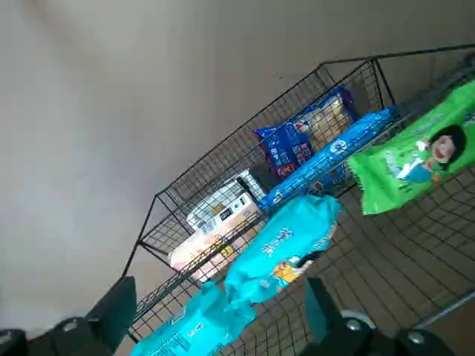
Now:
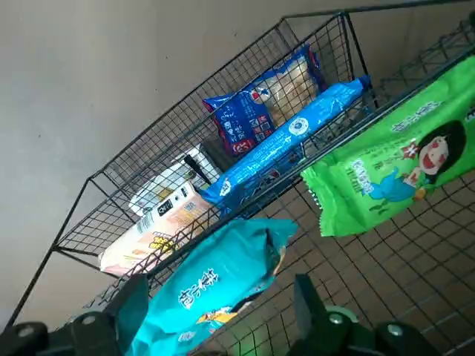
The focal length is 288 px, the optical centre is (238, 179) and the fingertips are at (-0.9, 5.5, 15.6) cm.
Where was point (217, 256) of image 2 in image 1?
[291, 219]
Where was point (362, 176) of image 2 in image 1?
[392, 162]
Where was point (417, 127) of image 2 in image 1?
[429, 130]
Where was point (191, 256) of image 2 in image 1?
[271, 221]
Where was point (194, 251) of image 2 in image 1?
[273, 217]
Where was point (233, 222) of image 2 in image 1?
[301, 196]
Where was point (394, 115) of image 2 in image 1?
[414, 124]
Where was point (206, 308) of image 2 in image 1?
[282, 256]
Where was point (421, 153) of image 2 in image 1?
[433, 146]
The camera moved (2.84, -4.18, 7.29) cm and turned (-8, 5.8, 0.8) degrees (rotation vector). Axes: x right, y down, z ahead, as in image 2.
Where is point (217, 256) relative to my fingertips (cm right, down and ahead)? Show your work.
Match in image 1: (291, 219)
Lens distortion: small
Corrected for the turn = (291, 219) rotated by (8, -5.8, -0.8) degrees = (261, 178)
Shift in y = 178 - 256 = -78 px
Pixels from centre = 178 - 179 = -1 px
Depth = (focal length * move down - pixels from centre * move ahead) / shift = (288 * (-4.18) - (-1) * 7.29) / (-78) = (-1203.84 - (-7.29)) / (-78) = -1196.55 / (-78) = 15.3 cm
Right of the camera = (x - centre x) * depth / focal length = (217 - 238) * 15.3 / 288 = -1.1 cm
Down from the camera = (y - centre y) * depth / focal length = (256 - 179) * 15.3 / 288 = 4.1 cm
Offset = (right, down, depth) - fingertips = (-1.1, 4.1, 15.3) - (-0.9, 5.5, 15.6) = (-0.2, -1.4, -0.3) cm
Between the fingers? maybe
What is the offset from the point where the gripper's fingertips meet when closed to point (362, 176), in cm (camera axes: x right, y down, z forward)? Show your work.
Match in image 1: (392, 162)
Lens distortion: small
Corrected for the turn = (392, 162) rotated by (8, -5.8, -0.8) degrees = (358, 121)
Shift in y = 121 - 176 = -55 px
Pixels from centre = 121 - 179 = -58 px
Depth = (focal length * move down - pixels from centre * move ahead) / shift = (288 * (-4.18) - (-58) * 7.29) / (-55) = (-1203.84 - (-422.82)) / (-55) = -781.02 / (-55) = 14.2 cm
Right of the camera = (x - centre x) * depth / focal length = (362 - 238) * 14.2 / 288 = 6.1 cm
Down from the camera = (y - centre y) * depth / focal length = (176 - 179) * 14.2 / 288 = -0.1 cm
Offset = (right, down, depth) - fingertips = (6.1, -0.1, 14.2) - (-0.9, 5.5, 15.6) = (7.0, -5.6, -1.4) cm
Between the fingers? no
